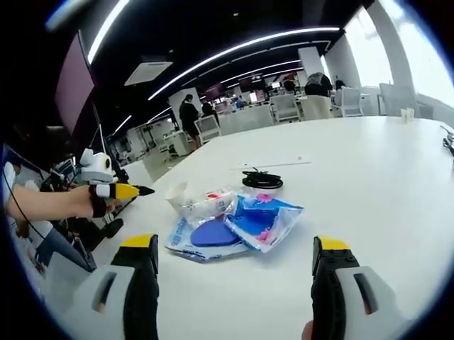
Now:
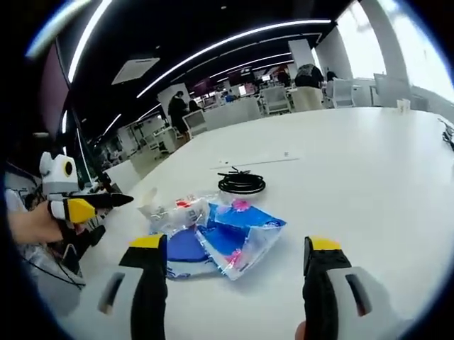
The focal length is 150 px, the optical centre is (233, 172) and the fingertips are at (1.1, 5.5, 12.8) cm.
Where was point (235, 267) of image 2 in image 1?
[265, 242]
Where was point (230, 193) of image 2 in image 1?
[254, 187]
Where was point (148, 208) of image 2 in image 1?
[178, 200]
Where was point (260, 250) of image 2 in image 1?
[286, 228]
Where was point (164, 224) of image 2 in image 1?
[194, 215]
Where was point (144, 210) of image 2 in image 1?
[173, 201]
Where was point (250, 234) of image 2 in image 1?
[279, 213]
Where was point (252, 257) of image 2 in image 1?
[280, 233]
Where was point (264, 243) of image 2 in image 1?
[289, 222]
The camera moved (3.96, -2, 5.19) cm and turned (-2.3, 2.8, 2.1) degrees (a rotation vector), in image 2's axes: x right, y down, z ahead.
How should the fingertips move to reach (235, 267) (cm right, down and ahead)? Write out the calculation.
Same point in image 1: (265, 242)
Lens distortion: too large to triangulate
Depth ≈ 15.0 cm
Right of the camera ≈ 0.2 cm
Down from the camera ≈ 11.2 cm
From the fingertips = (right, down, depth) − fingertips = (0.2, 11.2, 15.0) − (1.1, 5.5, 12.8) = (-0.9, 5.7, 2.2) cm
Between the fingers? no
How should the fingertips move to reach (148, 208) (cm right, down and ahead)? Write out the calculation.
Same point in image 1: (178, 200)
Lens distortion: too large to triangulate
Depth ≈ 27.9 cm
Right of the camera ≈ -18.4 cm
Down from the camera ≈ 7.9 cm
From the fingertips = (right, down, depth) − fingertips = (-18.4, 7.9, 27.9) − (1.1, 5.5, 12.8) = (-19.5, 2.4, 15.1) cm
Between the fingers? no
